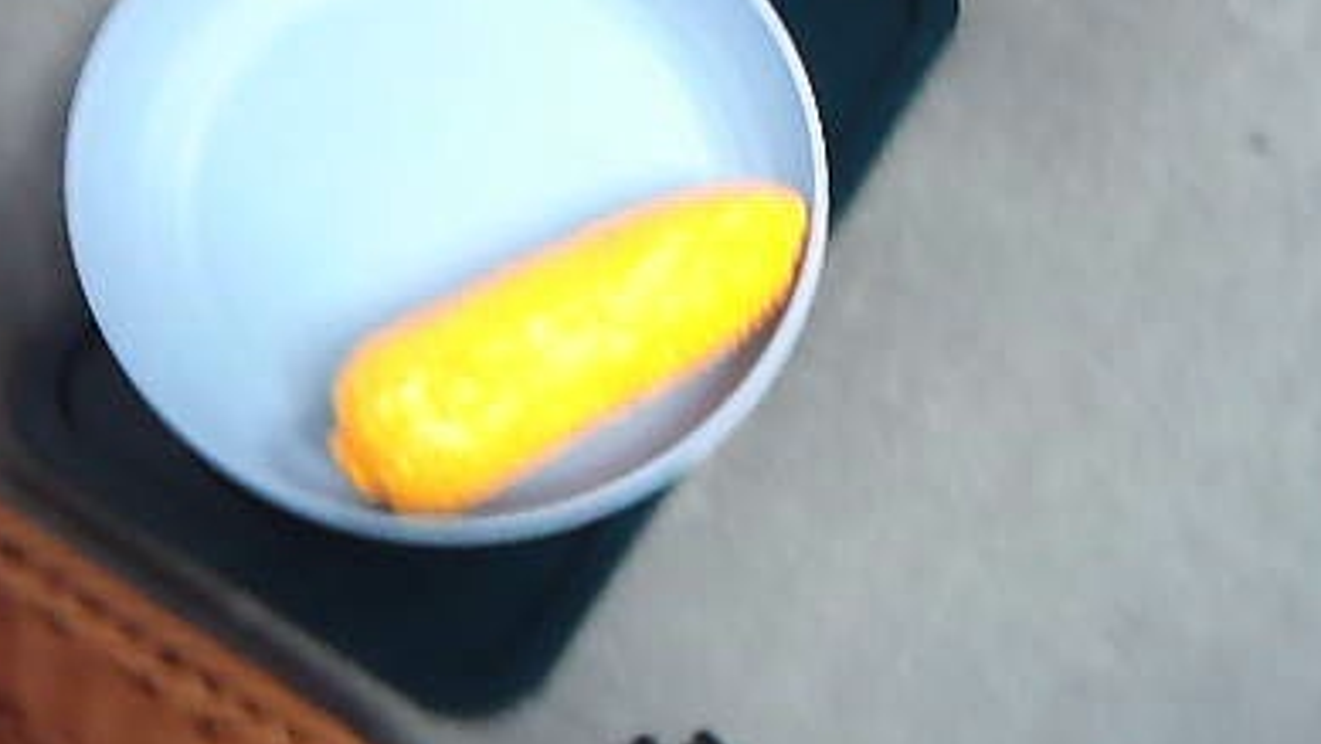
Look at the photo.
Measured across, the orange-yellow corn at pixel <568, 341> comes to 0.048 m.
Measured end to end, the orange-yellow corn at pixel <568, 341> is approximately 0.142 m.
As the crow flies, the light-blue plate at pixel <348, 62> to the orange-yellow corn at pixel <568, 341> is 0.128 m.
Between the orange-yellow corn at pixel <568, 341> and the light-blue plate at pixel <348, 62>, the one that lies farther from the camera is the light-blue plate.
